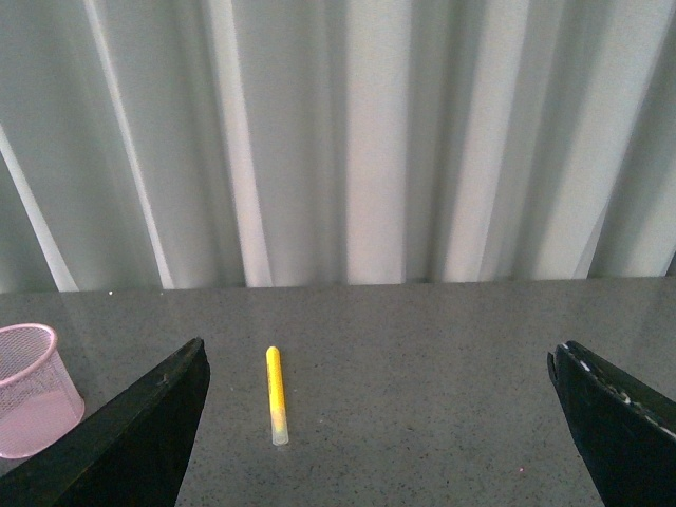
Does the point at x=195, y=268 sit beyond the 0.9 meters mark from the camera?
No
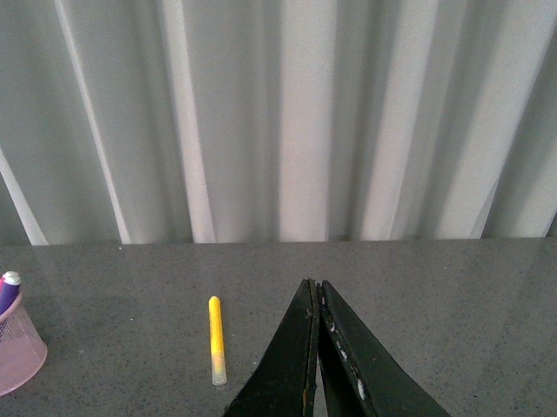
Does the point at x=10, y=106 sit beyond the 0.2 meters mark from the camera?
Yes
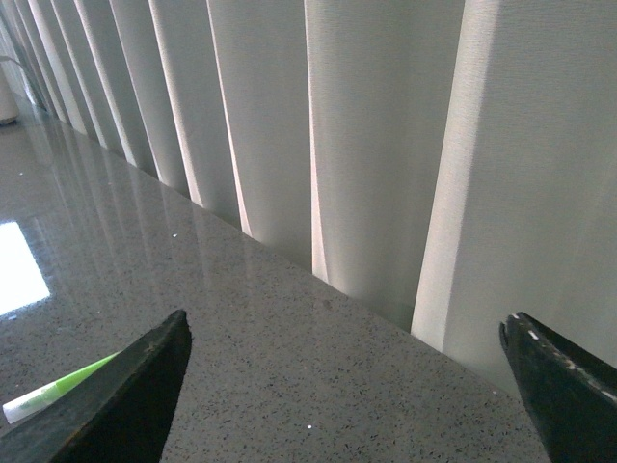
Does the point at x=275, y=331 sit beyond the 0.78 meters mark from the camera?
No
